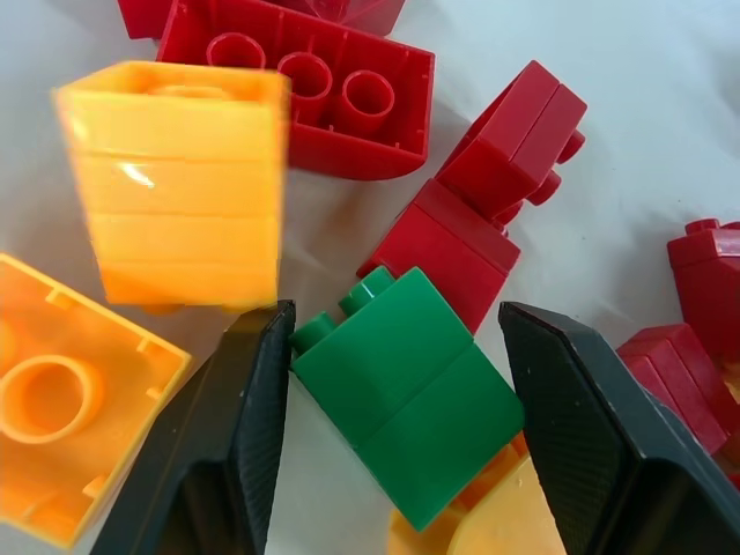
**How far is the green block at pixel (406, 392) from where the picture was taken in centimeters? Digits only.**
8.6

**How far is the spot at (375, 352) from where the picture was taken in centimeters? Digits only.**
8.6

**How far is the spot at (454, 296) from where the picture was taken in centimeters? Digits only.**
10.8

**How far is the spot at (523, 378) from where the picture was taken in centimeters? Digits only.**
9.5

